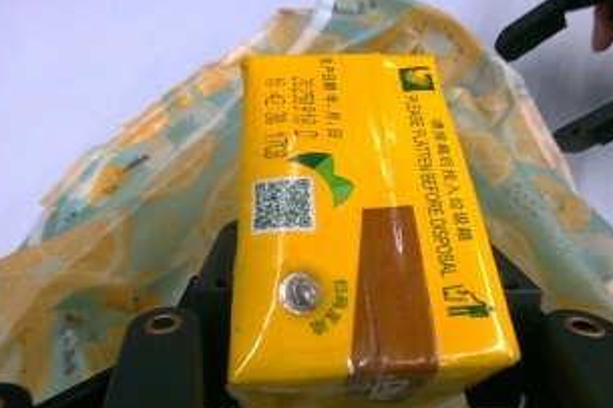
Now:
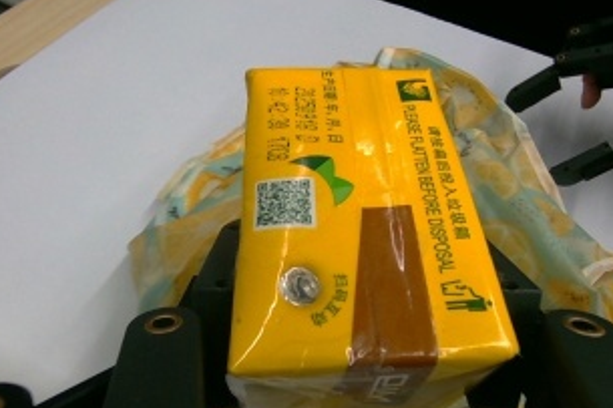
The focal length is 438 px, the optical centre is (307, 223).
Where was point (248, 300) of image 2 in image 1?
moved
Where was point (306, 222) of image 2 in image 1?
moved
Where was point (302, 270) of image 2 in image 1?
moved
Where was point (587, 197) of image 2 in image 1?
[598, 162]
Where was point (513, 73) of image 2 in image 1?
[504, 9]
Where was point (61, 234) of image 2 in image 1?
out of view
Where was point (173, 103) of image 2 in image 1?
[77, 76]
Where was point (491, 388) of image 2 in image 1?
on the gripper
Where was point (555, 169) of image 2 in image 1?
[561, 132]
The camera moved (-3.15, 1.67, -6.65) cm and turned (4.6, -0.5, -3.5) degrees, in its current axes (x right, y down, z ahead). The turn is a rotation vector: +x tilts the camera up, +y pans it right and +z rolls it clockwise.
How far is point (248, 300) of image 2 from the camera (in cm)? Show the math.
In image 1: it moved, so can't triangulate
Depth by eye ≈ 6.8 cm
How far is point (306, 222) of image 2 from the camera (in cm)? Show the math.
In image 1: it moved, so can't triangulate
Depth by eye ≈ 7.4 cm
